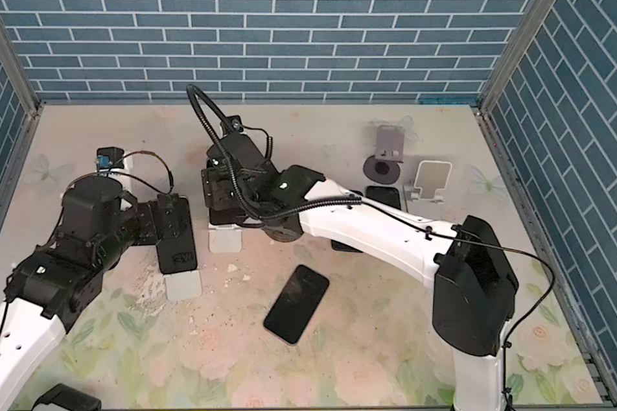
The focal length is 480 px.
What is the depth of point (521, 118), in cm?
114.5
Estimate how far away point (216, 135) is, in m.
0.637
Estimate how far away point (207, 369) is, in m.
0.831
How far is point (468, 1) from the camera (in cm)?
106.1
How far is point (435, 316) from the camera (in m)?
0.521
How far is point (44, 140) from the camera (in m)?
1.180
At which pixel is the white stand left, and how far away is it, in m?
(185, 286), 0.918 m
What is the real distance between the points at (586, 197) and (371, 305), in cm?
46.4
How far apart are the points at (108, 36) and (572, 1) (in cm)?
100.1
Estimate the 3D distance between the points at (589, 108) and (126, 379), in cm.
98.8
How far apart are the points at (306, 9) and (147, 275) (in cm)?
66.2
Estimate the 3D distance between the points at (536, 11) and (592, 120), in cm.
28.3
